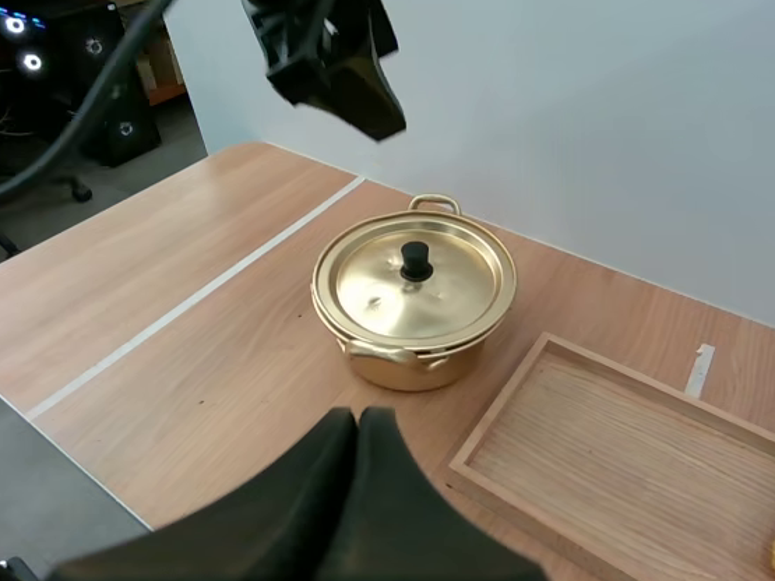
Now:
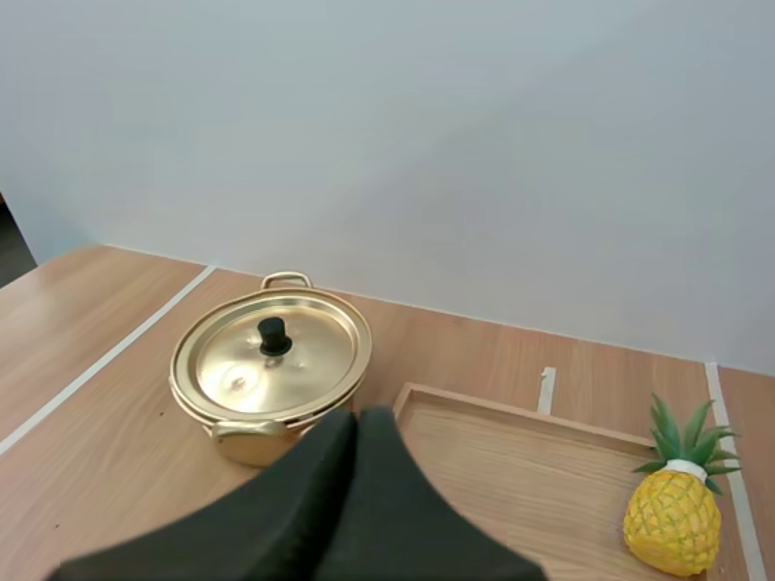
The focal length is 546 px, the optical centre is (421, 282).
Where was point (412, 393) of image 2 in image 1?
[549, 344]
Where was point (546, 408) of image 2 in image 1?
[696, 390]
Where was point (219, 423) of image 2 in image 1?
[353, 341]
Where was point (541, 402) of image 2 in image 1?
[690, 383]
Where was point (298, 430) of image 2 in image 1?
[426, 363]
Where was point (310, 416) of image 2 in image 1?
[442, 351]
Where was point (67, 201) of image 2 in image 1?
[238, 96]
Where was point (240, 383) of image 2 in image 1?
[377, 303]
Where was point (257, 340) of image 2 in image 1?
[399, 262]
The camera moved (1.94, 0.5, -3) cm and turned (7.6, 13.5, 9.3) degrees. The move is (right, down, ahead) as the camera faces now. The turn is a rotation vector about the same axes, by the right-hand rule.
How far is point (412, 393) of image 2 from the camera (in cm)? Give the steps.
In image 1: (549, 344)
Lens distortion: small
Without the rotation = (549, 344) rotated by (-7.6, -13.5, -9.3) degrees = (434, 405)
Shift in x = 434 − 412 = 22 px
Pixels from centre = 434 − 421 = 13 px
Depth = (focal length × move right − pixels from centre × move ahead) / shift = (546 × 1.94 − 13 × (-3)) / 22 = (1059.24 − (-39)) / 22 = 1098.24 / 22 = 49.9 cm
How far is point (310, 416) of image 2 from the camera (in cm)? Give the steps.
In image 1: (442, 351)
Lens distortion: small
Without the rotation = (442, 351) rotated by (-7.6, -13.5, -9.3) degrees = (329, 434)
Shift in x = 329 − 310 = 19 px
Pixels from centre = 329 − 421 = -92 px
Depth = (focal length × move right − pixels from centre × move ahead) / shift = (546 × 1.94 − (-92) × (-3)) / 19 = (1059.24 − 276) / 19 = 783.24 / 19 = 41.2 cm
